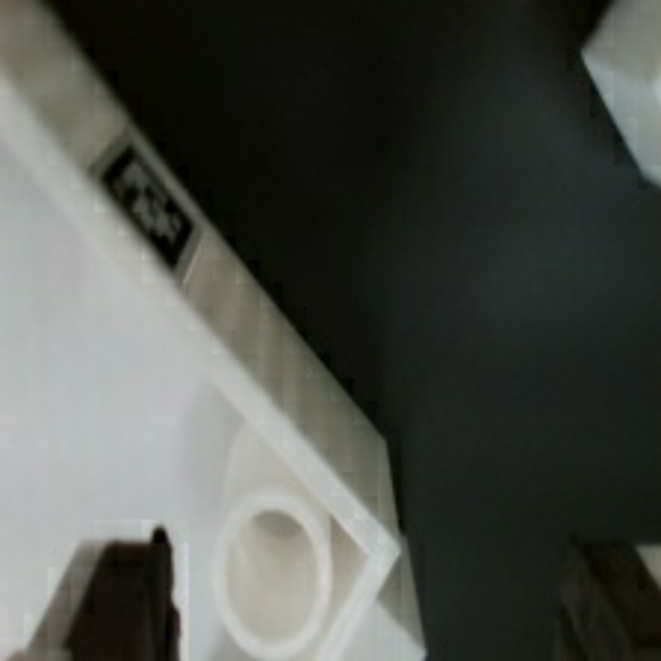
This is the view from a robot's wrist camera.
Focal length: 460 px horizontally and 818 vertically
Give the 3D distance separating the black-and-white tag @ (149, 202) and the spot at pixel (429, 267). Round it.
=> 8cm
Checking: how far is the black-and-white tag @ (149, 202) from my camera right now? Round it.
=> 12cm
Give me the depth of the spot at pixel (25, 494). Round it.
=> 15cm
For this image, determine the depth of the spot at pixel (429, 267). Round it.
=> 14cm
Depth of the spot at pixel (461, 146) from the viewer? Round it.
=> 13cm
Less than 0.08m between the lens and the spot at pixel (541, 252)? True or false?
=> False
